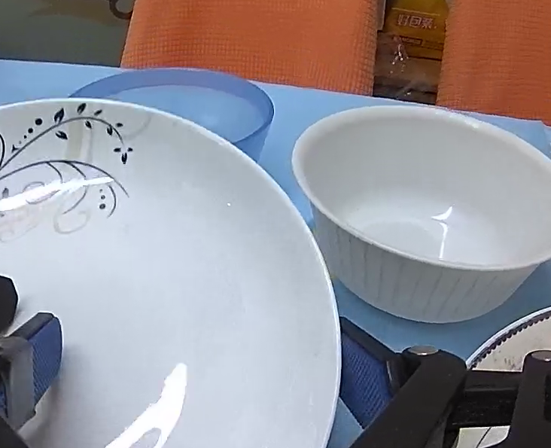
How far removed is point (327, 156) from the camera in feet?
0.762

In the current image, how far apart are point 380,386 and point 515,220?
0.493ft

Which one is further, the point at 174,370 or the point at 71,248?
the point at 71,248

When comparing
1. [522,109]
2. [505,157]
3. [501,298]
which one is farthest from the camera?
[522,109]

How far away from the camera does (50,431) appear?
0.416 feet

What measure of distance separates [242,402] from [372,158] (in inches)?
5.93

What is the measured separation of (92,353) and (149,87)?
7.18 inches

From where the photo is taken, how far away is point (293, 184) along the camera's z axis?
282mm

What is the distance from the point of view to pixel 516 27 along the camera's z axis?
71.0 cm

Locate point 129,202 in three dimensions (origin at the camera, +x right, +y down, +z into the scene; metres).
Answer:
(-0.045, -0.007, 0.168)

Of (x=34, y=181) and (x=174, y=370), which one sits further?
(x=34, y=181)

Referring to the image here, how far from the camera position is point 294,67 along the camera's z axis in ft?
2.474

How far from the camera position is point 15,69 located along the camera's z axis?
1.303 feet

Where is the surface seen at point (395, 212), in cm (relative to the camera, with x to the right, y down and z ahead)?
(5.5, -0.5, 25.6)

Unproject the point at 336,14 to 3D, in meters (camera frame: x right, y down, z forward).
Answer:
(0.086, -0.275, 0.711)

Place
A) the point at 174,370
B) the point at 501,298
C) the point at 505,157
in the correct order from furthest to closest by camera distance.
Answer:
the point at 505,157
the point at 501,298
the point at 174,370

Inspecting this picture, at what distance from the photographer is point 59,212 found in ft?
0.557

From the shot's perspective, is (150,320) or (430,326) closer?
(150,320)

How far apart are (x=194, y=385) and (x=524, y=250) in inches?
5.81

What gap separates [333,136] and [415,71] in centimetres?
83.8

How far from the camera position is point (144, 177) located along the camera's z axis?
16.8 cm

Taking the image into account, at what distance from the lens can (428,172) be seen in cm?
25.3

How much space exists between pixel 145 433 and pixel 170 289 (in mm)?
41
